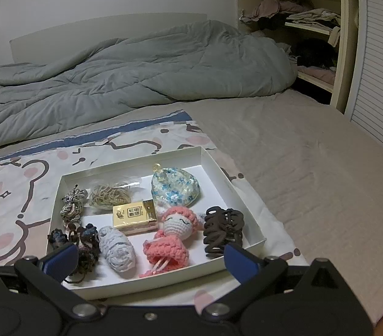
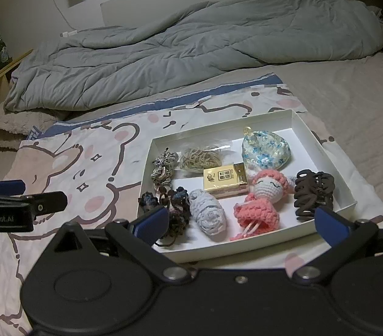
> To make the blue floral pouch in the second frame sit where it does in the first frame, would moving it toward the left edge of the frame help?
yes
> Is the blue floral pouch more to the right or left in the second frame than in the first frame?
right
